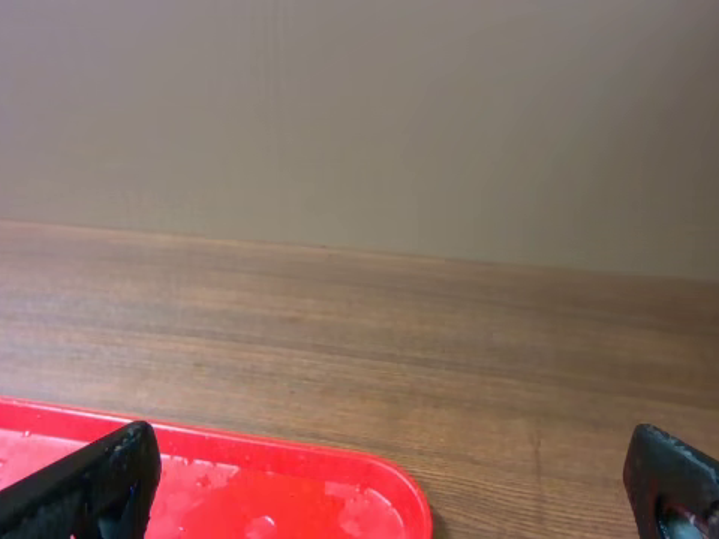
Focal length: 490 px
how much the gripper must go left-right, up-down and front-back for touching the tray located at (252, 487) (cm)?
Move the gripper 8.7 centimetres to the left, 17.6 centimetres down and 14.3 centimetres forward.
